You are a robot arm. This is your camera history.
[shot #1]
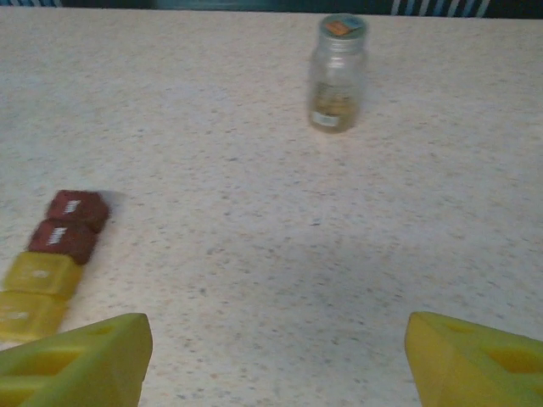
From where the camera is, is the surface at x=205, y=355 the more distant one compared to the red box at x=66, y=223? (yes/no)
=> No.
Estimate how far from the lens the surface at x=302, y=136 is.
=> 32.7 cm.
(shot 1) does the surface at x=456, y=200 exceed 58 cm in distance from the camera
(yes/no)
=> No.
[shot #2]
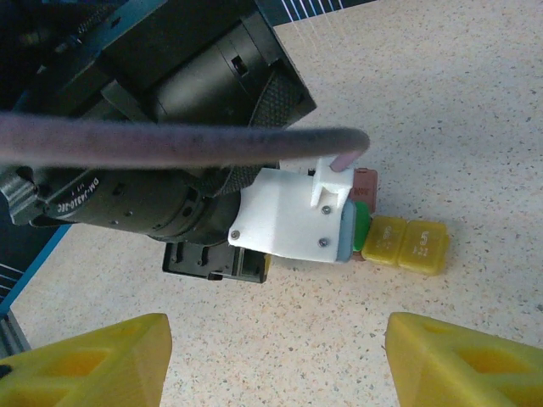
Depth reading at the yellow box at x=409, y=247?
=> 25.3 cm.
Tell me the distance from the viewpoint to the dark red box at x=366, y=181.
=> 28.8 cm.
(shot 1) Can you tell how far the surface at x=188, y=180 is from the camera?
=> 30.3 cm.
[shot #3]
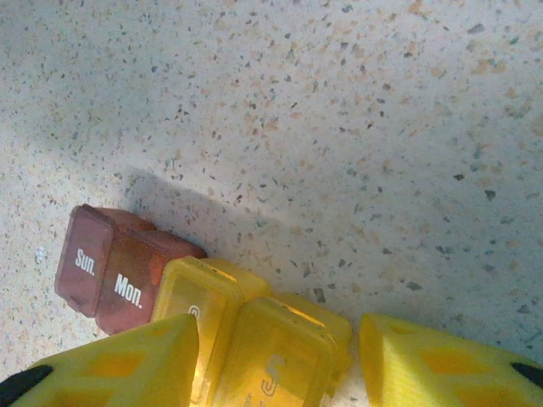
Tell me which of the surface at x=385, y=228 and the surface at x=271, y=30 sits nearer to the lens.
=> The surface at x=385, y=228.
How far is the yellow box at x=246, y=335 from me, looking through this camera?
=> 8.8 cm.
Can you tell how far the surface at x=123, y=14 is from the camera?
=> 16.3 cm.
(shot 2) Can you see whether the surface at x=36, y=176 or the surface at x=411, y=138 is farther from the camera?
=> The surface at x=411, y=138.
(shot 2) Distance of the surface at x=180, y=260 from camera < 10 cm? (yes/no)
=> No.
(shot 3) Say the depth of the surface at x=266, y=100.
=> 12.0 cm.
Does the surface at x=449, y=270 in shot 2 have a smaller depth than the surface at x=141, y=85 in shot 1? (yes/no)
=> Yes.
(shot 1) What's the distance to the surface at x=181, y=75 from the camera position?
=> 39.5 cm.
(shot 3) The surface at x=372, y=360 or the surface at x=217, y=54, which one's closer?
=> The surface at x=372, y=360.
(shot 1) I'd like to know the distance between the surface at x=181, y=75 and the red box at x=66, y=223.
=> 22.7 cm.
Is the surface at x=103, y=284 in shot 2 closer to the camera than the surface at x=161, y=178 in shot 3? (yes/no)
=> No.
